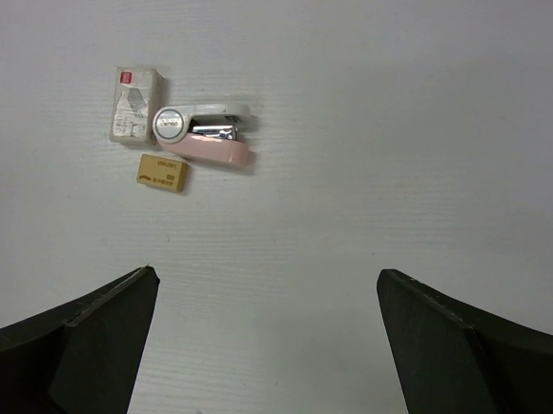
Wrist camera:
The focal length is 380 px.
Query: Left or right of the claw is the pink-and-white plastic mini stapler at 201,132?
Result: left
Query: Left or right of the claw is the beige eraser at 158,172?
Result: left
Query: Left or right of the claw is the white cardboard staple box at 137,83?
Result: left
Query: Along the approach axis only, how far from the fingertips to the white cardboard staple box at 137,83 in cm?
Result: around 17.1cm
Query: Forward distance along the gripper's pointing direction, fingertips to the pink-and-white plastic mini stapler at 201,132 in cm?
Result: around 13.2cm
